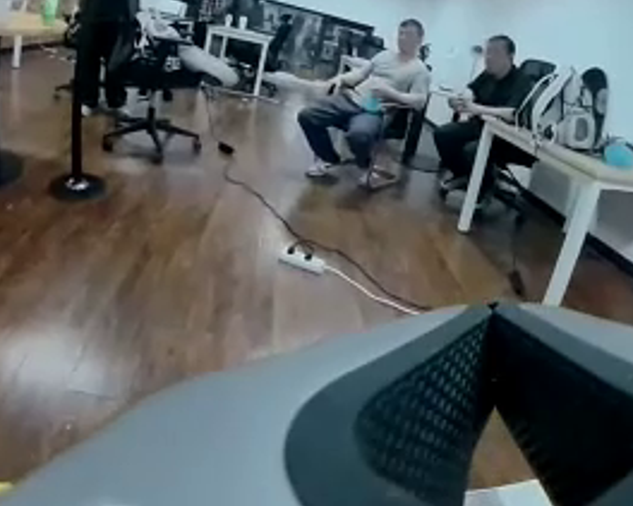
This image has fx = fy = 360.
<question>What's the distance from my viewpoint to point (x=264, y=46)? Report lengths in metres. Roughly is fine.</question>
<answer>4.29 metres</answer>
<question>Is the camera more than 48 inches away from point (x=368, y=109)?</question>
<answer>Yes</answer>
